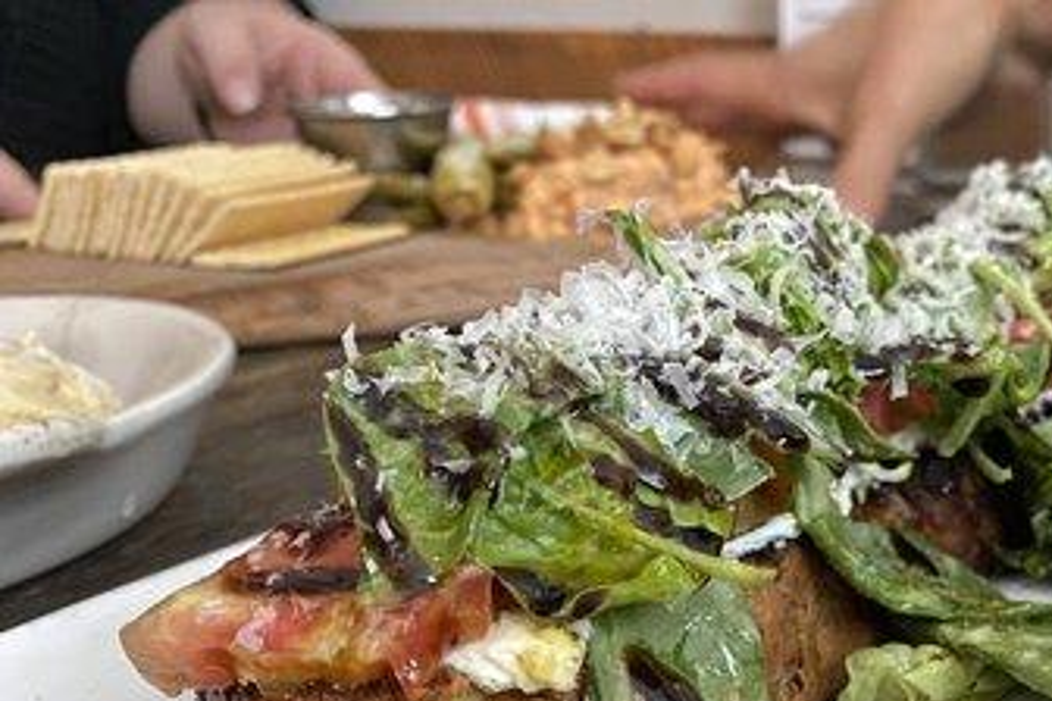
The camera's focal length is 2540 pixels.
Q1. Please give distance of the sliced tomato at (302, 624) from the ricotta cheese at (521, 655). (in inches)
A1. about 1.1 inches

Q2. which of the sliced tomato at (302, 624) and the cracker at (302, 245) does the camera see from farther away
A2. the cracker

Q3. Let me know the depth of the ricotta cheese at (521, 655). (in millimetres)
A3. about 335 millimetres

